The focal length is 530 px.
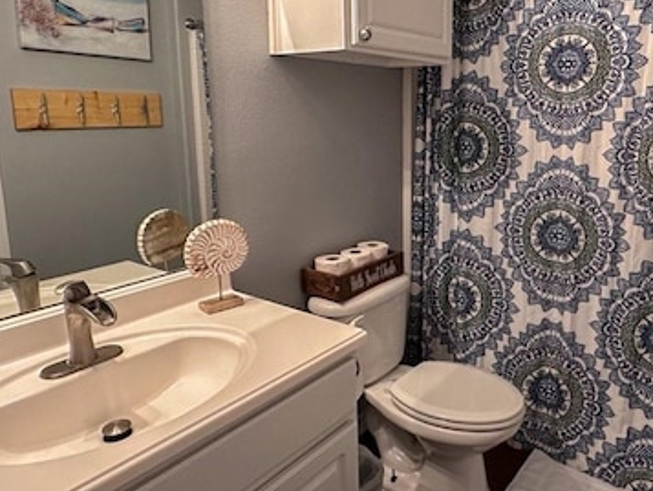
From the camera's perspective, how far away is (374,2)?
53.5 inches

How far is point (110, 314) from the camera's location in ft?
3.76

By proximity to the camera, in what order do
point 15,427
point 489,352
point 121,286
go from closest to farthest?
point 15,427 → point 121,286 → point 489,352

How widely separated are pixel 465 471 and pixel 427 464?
0.15 m

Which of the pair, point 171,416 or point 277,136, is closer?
point 171,416

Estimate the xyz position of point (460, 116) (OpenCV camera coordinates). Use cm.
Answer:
(51, -49, 192)

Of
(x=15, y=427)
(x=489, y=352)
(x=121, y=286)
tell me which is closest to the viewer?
(x=15, y=427)

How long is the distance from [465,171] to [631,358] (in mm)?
877

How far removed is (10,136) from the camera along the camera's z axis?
114 centimetres

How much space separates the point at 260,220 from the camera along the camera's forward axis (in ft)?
5.35

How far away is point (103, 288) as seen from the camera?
1331mm

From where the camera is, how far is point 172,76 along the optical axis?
135cm

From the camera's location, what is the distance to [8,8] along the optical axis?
1102 millimetres

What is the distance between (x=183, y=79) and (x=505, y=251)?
48.8 inches

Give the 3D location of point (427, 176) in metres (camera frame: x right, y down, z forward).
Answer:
(0.41, -0.27, 2.05)

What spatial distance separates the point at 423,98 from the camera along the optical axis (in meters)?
1.99

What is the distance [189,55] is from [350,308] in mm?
872

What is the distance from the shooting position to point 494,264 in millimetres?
1959

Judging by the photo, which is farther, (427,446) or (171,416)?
(427,446)

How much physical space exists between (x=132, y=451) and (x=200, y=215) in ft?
2.33

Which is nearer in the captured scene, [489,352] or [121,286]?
[121,286]

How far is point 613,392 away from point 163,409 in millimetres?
1435

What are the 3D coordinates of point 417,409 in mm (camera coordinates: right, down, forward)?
(292, 498, 1654)
